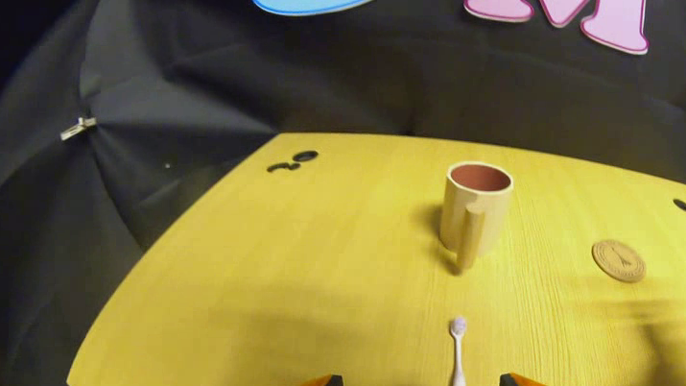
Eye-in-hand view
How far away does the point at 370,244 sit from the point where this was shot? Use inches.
14.7 in
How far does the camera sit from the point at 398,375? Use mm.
212 mm
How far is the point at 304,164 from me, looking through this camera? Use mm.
607 mm
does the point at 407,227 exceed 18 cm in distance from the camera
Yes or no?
yes
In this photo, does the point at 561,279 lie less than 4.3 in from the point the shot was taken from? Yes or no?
no
